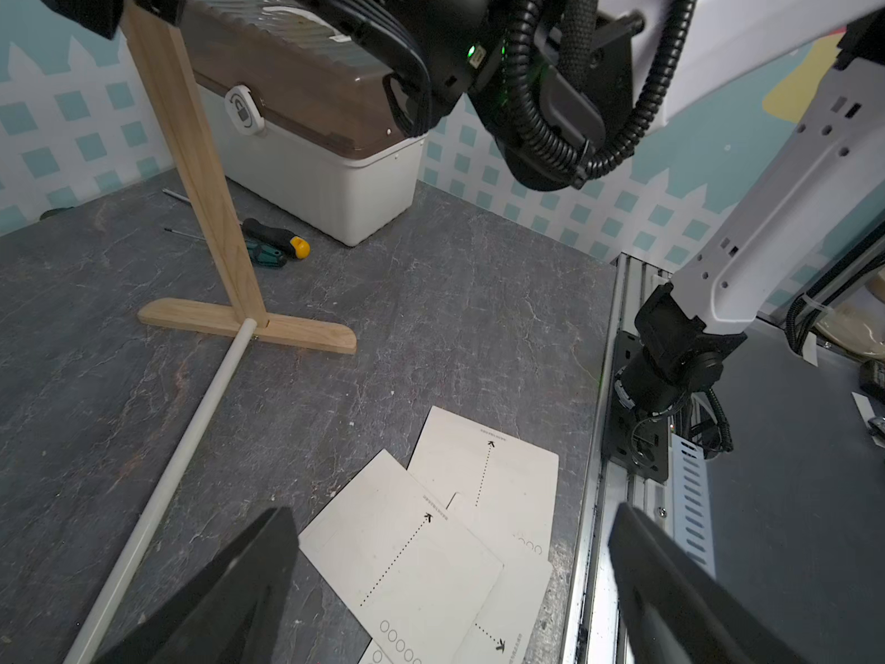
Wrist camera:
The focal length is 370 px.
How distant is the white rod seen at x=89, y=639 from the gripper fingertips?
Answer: 30.1 centimeters
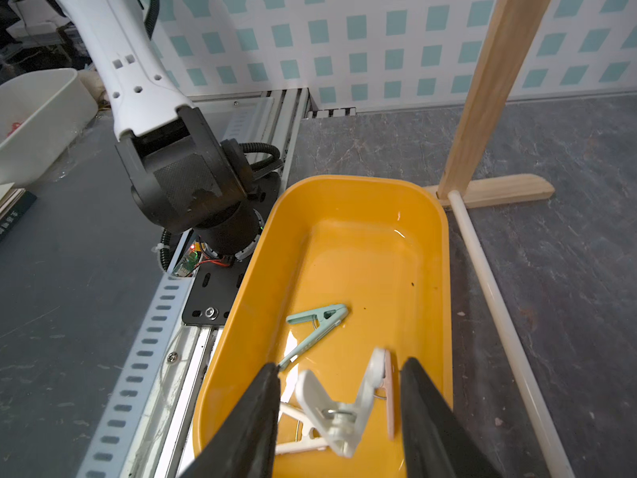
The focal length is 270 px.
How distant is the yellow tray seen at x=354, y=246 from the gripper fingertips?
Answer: 21.1 centimeters
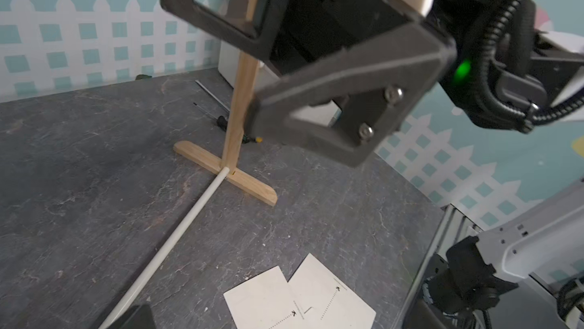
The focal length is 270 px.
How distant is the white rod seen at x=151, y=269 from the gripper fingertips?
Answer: 32.3 centimeters
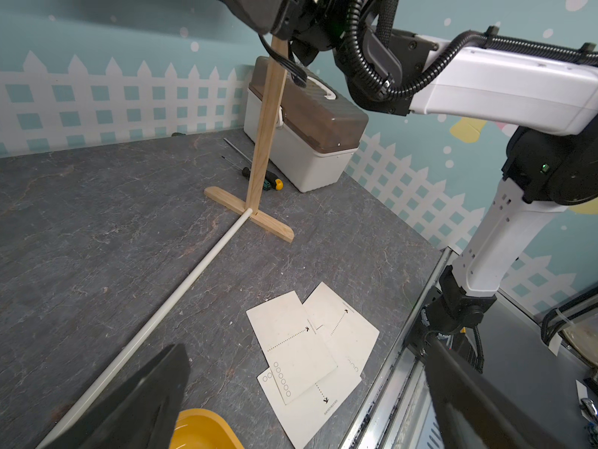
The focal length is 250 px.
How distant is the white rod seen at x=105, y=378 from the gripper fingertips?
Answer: 33.7 centimeters
